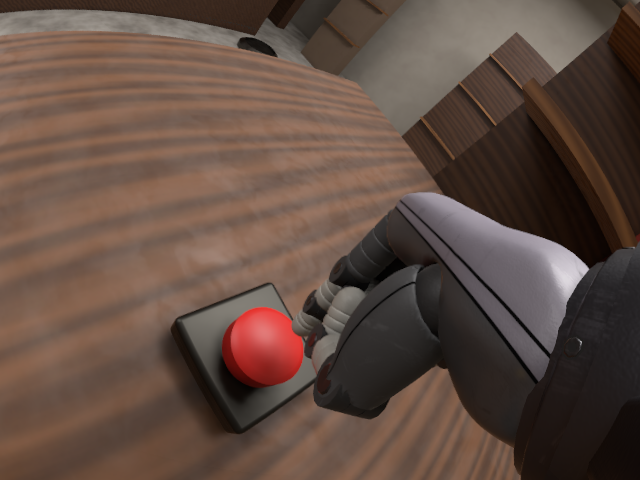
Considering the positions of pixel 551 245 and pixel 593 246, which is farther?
pixel 593 246

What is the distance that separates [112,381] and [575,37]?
12.419 feet

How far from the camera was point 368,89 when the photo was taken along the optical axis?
11.390 ft

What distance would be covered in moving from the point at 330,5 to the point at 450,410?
4.80m

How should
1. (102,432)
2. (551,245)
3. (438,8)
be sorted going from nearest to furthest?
(551,245), (102,432), (438,8)

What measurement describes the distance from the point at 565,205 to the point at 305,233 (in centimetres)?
91.4

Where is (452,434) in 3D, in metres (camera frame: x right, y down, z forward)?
(0.170, 0.249, 0.304)

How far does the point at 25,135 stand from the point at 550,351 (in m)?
0.36

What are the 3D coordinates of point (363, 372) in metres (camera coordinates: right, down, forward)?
(0.013, 0.038, 0.080)

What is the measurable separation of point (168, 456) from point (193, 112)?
0.36 meters

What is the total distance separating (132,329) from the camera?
178 mm

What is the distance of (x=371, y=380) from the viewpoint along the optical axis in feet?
0.26

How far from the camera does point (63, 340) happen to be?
0.463 feet

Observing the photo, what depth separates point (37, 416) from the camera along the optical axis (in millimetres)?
104

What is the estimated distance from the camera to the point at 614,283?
0.03 metres

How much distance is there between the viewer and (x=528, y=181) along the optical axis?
2.673 feet

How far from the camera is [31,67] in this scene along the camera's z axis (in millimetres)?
197

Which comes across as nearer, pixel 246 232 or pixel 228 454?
pixel 228 454

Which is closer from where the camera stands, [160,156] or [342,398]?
[342,398]

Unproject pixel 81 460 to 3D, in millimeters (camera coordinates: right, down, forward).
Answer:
(-148, 137, 108)

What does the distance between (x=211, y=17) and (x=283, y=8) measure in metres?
1.48

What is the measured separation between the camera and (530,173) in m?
0.80

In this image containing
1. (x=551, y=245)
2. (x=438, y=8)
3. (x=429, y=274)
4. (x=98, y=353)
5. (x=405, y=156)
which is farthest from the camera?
(x=438, y=8)
